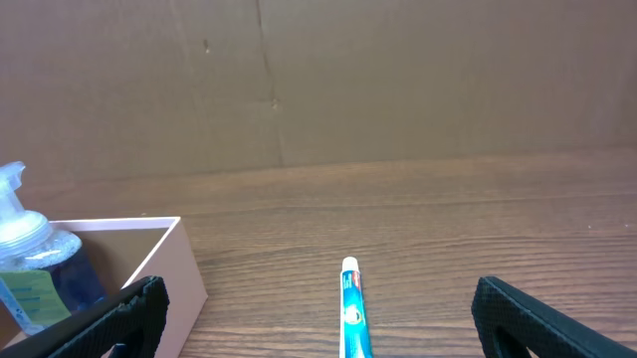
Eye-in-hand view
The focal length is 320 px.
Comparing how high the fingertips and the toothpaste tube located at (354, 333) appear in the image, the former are higher.
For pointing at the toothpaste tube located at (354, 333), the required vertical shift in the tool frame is down.
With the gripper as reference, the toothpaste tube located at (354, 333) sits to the right.
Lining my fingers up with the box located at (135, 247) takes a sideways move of 18 centimeters left.
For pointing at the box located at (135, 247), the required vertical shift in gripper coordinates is down.
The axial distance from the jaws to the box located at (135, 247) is 19 centimeters.
